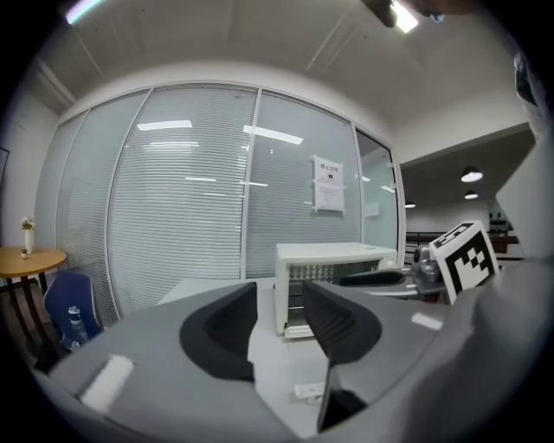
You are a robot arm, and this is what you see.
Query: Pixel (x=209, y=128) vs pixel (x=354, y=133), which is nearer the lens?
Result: Pixel (x=209, y=128)
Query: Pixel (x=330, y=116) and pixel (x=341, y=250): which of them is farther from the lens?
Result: Pixel (x=330, y=116)
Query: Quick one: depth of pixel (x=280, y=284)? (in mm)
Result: Approx. 327 millimeters
